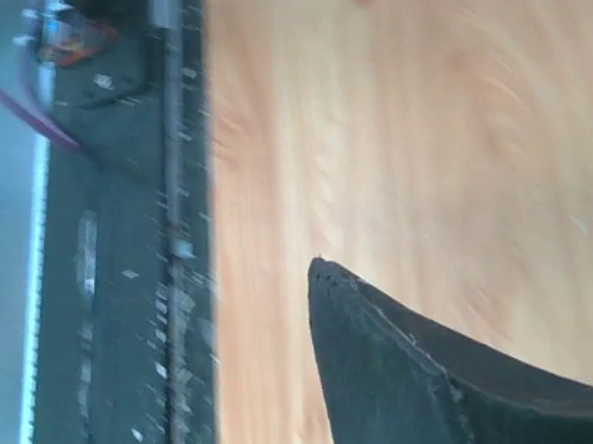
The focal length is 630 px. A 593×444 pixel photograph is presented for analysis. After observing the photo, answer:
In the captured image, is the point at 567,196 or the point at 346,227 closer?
the point at 567,196

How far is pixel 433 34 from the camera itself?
0.376 m

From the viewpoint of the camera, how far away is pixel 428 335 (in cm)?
10.1

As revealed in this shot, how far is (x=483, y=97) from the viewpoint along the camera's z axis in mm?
356

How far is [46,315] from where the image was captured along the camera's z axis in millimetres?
452

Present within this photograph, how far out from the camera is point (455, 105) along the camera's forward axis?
0.362 meters

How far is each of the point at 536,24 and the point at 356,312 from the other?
11.34 inches

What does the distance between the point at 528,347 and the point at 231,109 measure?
227 mm

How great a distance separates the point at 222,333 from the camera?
39.2 cm

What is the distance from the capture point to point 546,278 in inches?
12.80

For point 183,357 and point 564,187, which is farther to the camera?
point 183,357

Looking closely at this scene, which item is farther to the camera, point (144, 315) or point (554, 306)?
point (144, 315)

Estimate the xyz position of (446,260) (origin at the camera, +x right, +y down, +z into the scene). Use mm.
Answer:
(74, 20, 345)

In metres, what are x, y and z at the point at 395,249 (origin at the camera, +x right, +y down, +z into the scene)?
(0.051, 0.014, 0.358)

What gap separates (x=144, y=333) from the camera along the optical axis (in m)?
0.415

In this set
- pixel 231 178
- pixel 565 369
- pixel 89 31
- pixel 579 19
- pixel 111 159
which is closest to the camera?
pixel 565 369

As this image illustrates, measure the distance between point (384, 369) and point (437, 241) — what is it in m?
0.254

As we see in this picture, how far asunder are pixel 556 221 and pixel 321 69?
0.161m

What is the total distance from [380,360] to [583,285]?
0.243 meters

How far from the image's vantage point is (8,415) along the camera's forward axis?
0.448 meters

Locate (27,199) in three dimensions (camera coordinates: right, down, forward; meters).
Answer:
(-0.221, -0.018, 0.491)

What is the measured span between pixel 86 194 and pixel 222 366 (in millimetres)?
174

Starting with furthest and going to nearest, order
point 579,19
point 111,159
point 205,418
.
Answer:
point 111,159
point 205,418
point 579,19
